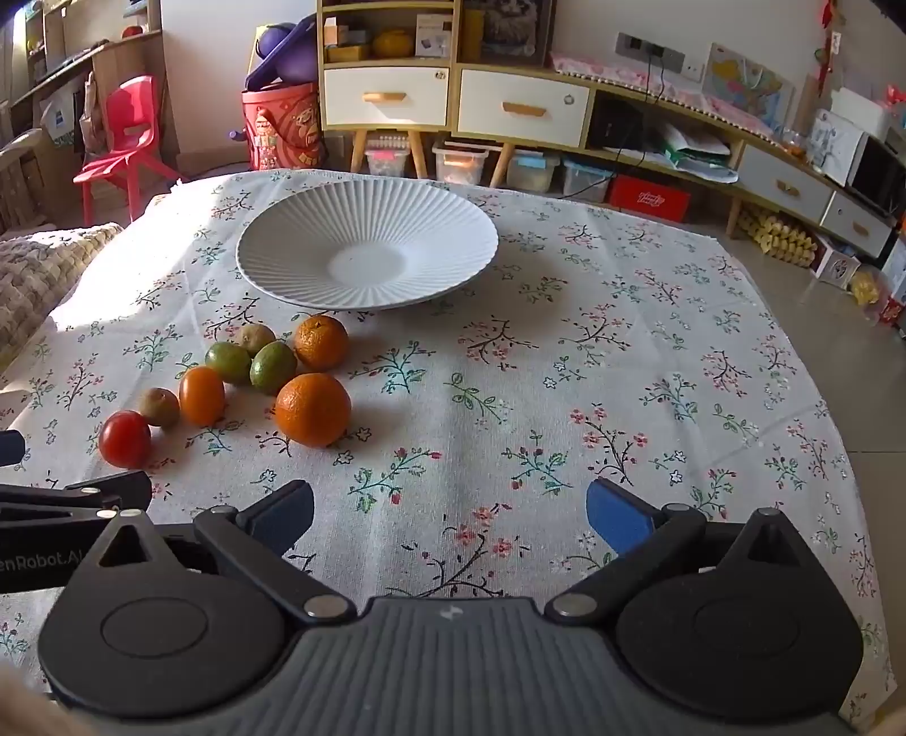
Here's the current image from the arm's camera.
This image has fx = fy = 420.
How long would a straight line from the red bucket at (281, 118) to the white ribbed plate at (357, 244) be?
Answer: 1051 mm
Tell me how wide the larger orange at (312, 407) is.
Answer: 41 mm
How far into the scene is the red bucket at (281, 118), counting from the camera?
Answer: 1029 mm
